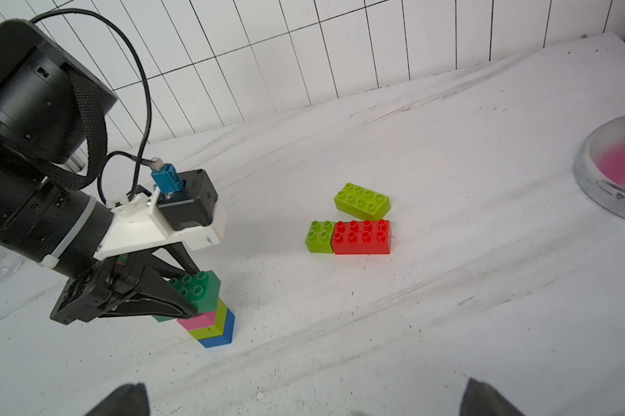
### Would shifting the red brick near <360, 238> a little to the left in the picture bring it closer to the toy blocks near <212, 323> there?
yes

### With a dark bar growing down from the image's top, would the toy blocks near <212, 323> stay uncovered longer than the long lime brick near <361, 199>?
yes

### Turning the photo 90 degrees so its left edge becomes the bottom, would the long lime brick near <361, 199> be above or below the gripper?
above

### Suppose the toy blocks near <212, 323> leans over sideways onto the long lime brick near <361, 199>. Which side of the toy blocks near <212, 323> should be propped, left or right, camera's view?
right

